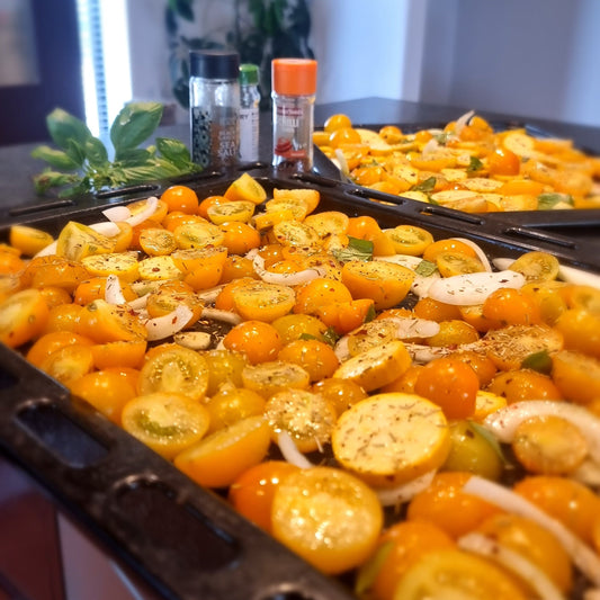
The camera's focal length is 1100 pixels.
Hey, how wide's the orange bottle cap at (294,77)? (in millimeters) My estimate is 45 millimetres.
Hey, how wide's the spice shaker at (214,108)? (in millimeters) My estimate is 50 millimetres.
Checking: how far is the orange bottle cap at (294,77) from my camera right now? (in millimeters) Its depth is about 1105 millimetres.
